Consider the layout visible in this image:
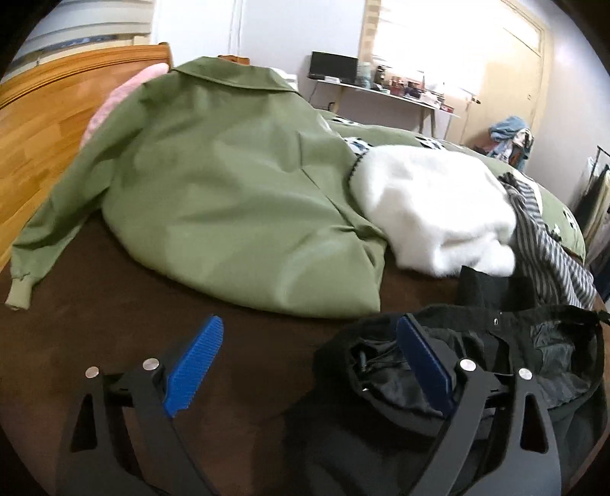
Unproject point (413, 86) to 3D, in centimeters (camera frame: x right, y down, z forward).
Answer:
(79.4, -123.4, 127.4)

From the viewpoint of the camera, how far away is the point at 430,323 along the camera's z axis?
0.681 feet

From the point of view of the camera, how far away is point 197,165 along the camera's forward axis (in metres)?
0.30

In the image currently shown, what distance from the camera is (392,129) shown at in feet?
1.88

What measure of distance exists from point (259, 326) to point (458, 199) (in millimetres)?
390

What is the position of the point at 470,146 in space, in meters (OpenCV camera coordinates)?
(1.495, -0.966, 1.587)

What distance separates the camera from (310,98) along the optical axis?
4.900ft

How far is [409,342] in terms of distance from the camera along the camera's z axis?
93 millimetres

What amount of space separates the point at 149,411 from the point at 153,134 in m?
0.45

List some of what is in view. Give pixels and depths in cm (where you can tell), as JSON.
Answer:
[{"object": "black garment", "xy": [495, 366]}, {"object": "green jacket", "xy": [229, 198], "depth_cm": 29.9}, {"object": "white fleece", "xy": [430, 214], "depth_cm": 33.6}]

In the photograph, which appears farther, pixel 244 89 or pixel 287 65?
pixel 287 65

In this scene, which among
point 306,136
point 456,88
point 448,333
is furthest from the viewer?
point 456,88

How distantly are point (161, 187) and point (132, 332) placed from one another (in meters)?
0.21

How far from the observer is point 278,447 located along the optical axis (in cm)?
15.8

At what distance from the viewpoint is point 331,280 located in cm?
26.8

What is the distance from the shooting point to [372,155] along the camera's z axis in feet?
1.39

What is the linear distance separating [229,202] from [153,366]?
10.38 inches

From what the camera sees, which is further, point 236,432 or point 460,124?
point 460,124
